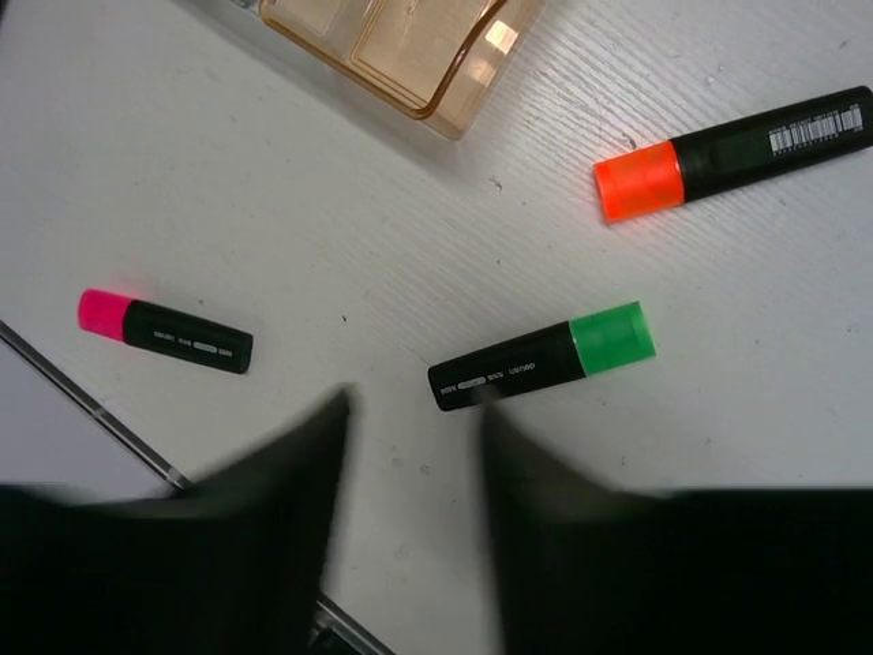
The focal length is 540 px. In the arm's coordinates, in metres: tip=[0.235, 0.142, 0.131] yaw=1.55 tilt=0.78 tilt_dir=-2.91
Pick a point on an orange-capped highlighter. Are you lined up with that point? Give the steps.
Orange-capped highlighter: pixel (731, 156)
Spot straight below the gripper: (484, 337)
Error right in the image ≈ 0.102 m
Error up in the image ≈ 0.079 m
Image right, in the arm's axes = (cos(yaw), sin(yaw)) = (cos(1.55), sin(1.55)) = (0.021, 1.000)
Image up, in the arm's axes = (-sin(yaw), cos(yaw)) = (-1.000, 0.021)
Move = error right × image right + error up × image up = 0.102 × (0.021, 1.000) + 0.079 × (-1.000, 0.021) = (-0.077, 0.104) m
New position = tip + move = (0.235, 0.142) + (-0.077, 0.104) = (0.158, 0.246) m
Length of the move = √((-0.077)² + 0.104²) = 0.129 m
Lined up (within 0.02 m)? 0.129 ≥ 0.02, so no
